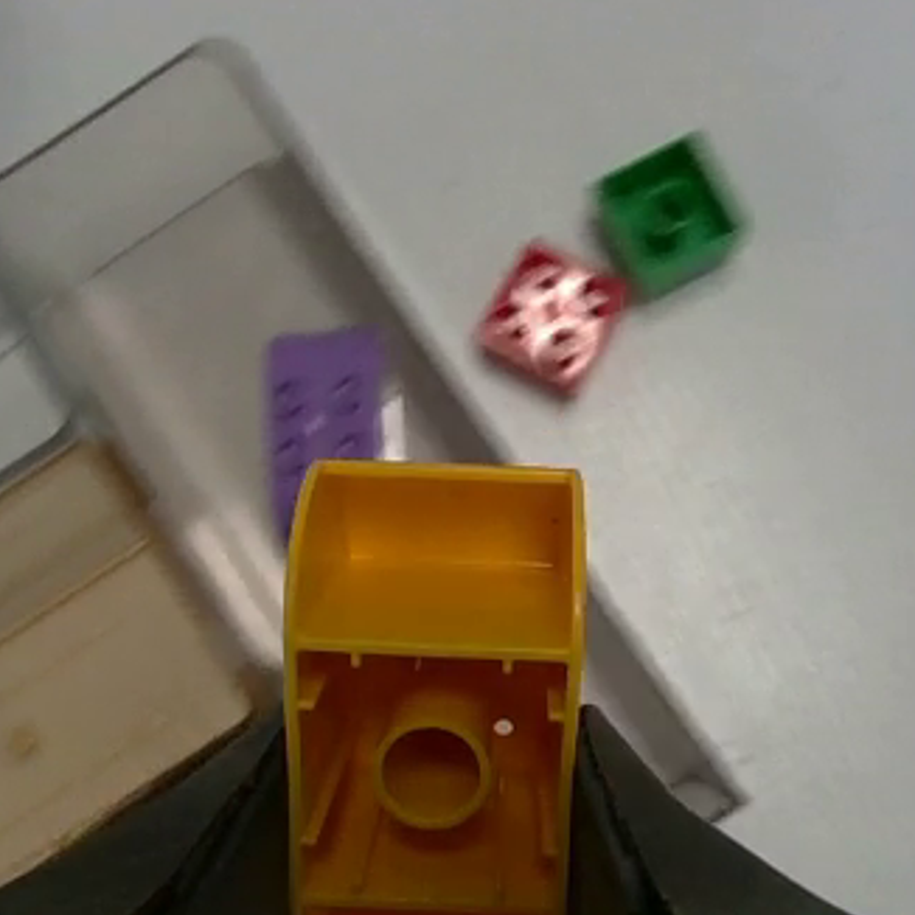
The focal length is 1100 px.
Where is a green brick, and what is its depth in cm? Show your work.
Location: (669, 225)
Edge pixels: (637, 160), (695, 275)
Apparent size = sqrt((695 - 637)**2 + (275 - 160)**2) = 129 px
Real size ~ 3.5 cm
Distance = focal length * real size / apparent size = 1100 * 3.5 / 129 = 29.8 cm
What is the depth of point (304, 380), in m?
0.30
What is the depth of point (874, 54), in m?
0.32
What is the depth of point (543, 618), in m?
0.12
